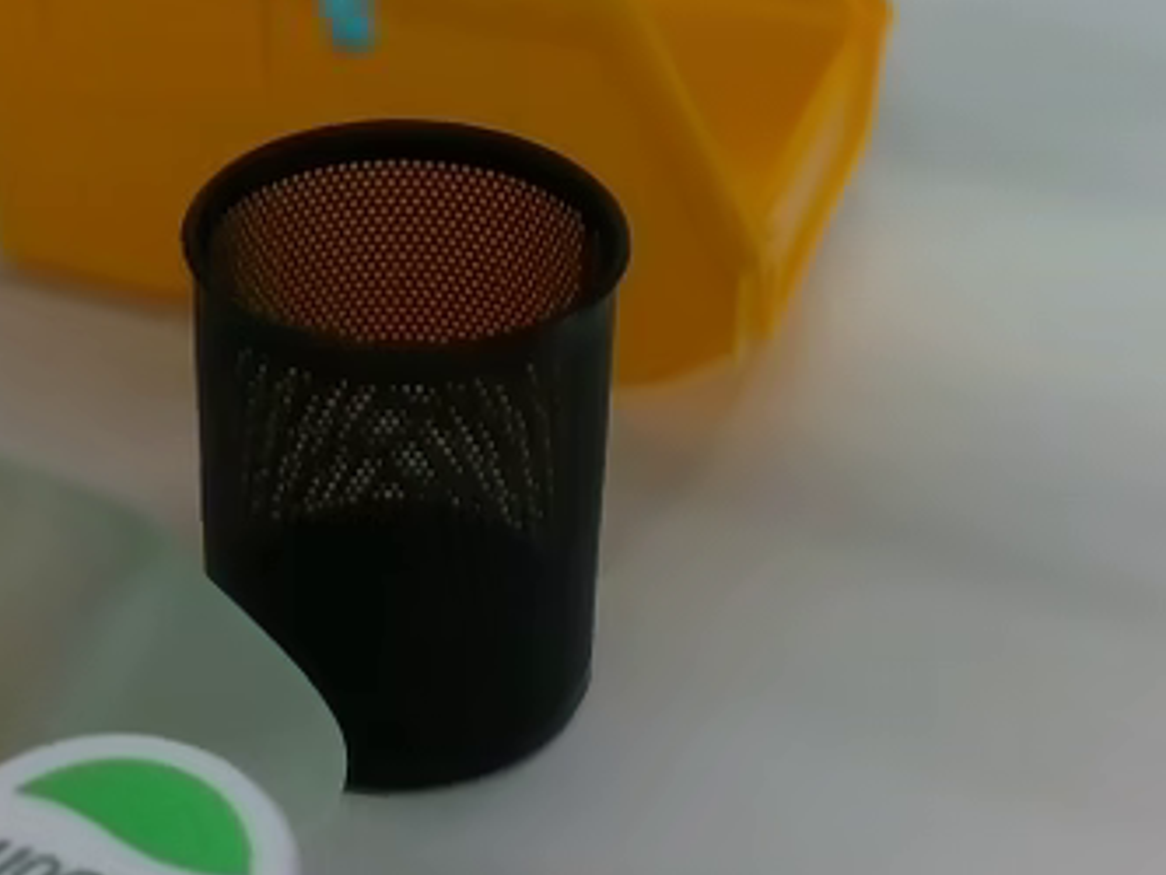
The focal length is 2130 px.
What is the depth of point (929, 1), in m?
0.719
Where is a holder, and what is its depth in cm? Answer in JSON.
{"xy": [404, 442], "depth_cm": 37.0}
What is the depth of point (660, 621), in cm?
45.3
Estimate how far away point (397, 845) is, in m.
0.399
